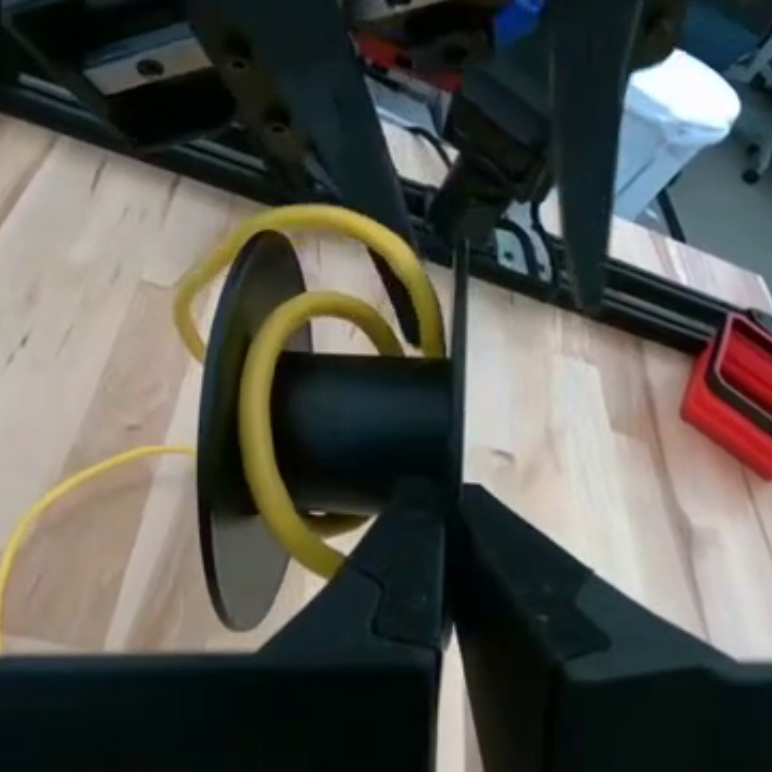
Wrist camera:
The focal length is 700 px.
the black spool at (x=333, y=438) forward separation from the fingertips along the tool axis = 0.011 m
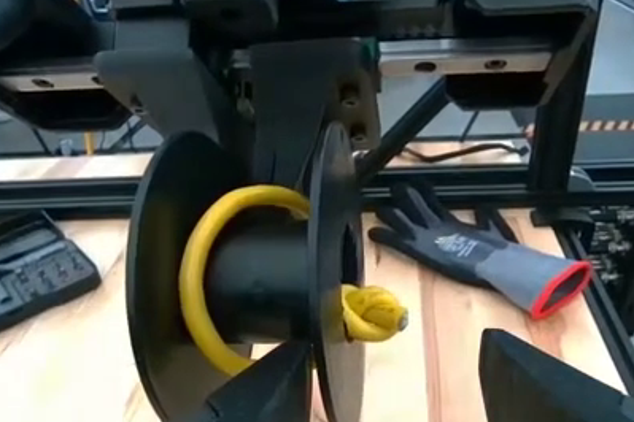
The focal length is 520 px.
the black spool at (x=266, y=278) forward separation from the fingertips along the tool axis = 0.018 m
